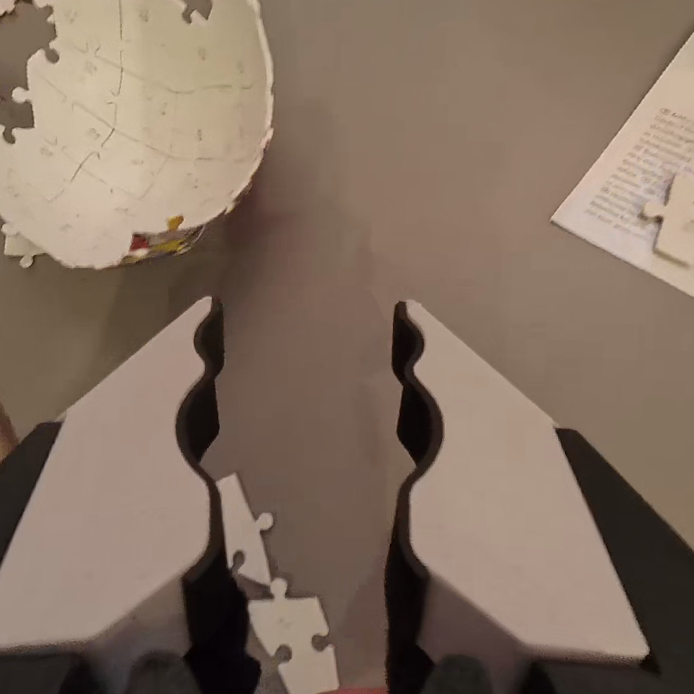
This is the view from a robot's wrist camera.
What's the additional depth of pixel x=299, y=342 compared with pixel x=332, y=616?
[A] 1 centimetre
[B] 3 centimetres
B

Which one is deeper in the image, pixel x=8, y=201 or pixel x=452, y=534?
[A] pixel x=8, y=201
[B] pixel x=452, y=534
A

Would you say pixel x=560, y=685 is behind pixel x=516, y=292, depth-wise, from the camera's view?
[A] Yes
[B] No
B

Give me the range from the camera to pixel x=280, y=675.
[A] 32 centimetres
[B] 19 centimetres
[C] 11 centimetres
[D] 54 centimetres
B

